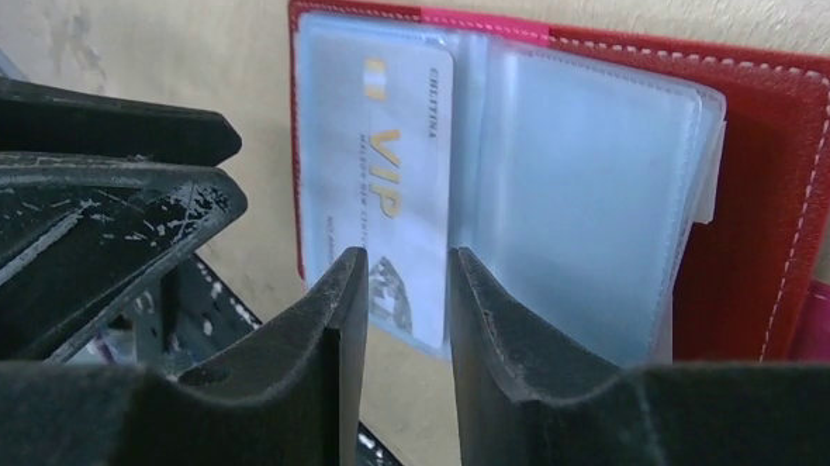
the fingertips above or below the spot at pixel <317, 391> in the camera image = above
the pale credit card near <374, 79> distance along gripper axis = 0.049 meters
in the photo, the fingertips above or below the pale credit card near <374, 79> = below
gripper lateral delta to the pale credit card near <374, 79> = left 0.009 meters
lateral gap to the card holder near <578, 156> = right 0.036 meters
